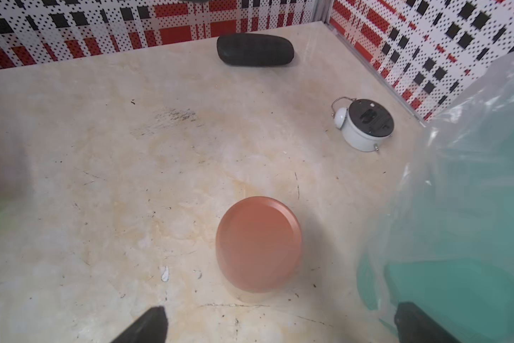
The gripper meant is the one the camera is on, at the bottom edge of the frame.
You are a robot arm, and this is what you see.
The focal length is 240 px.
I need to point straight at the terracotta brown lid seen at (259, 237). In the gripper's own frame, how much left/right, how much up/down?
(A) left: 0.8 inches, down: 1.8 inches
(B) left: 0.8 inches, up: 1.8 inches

(A)

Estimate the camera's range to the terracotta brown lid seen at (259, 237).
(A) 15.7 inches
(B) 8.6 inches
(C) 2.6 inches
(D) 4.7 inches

(B)

